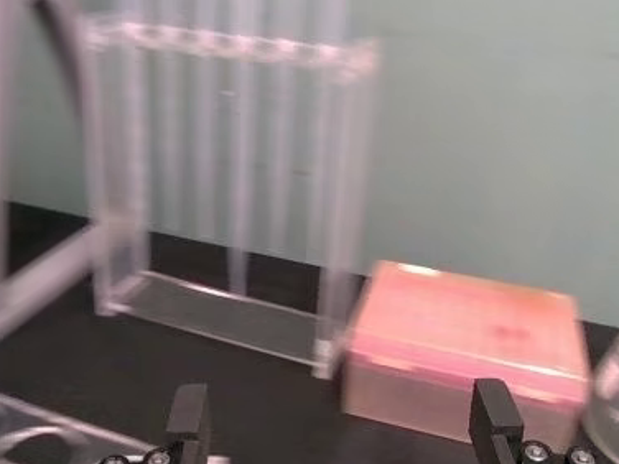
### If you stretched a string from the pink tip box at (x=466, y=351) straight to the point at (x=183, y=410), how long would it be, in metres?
0.207 m

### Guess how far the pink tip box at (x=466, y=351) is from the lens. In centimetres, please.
33.0 cm

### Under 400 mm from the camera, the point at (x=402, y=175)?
No

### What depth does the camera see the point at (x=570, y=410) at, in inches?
12.5 in

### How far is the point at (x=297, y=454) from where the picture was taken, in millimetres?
331 mm

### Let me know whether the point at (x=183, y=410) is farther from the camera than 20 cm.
No

